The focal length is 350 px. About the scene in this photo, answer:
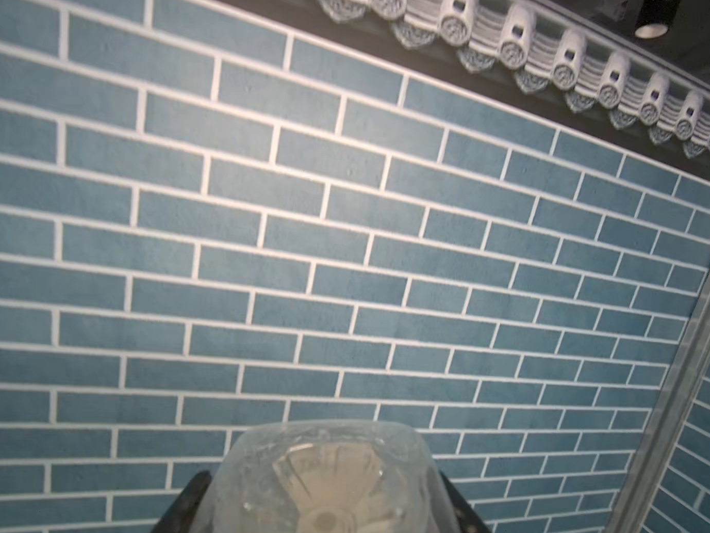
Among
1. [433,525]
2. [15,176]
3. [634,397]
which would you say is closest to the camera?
[433,525]

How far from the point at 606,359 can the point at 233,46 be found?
0.688 meters

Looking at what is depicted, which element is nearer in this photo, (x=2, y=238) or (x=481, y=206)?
(x=2, y=238)

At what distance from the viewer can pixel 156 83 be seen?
0.304 m

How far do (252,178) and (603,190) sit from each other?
1.558ft

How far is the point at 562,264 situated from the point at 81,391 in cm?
62.3

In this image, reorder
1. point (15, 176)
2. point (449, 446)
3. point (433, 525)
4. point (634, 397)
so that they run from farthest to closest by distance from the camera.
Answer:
point (634, 397) > point (449, 446) > point (15, 176) > point (433, 525)

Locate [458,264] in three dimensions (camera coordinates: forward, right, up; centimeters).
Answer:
(46.2, 12.8, 0.0)

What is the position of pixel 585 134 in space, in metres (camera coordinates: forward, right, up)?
(0.488, 0.288, 0.155)

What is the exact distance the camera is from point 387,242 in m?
0.419

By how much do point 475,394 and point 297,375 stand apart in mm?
276

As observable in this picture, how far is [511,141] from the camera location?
1.476ft

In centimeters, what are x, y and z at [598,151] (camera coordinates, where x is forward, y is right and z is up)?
(50.2, 31.3, 13.8)

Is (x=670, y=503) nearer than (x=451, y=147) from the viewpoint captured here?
No

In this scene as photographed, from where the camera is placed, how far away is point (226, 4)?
31.3 centimetres

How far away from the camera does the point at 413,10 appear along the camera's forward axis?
0.374 m

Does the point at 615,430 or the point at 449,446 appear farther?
the point at 615,430

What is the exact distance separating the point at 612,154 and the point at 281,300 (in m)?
0.476

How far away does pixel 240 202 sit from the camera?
0.350m

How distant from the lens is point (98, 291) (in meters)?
0.318

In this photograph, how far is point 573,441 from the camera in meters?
0.635

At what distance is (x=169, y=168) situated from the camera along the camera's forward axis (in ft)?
1.051

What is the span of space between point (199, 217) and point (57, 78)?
15.5cm
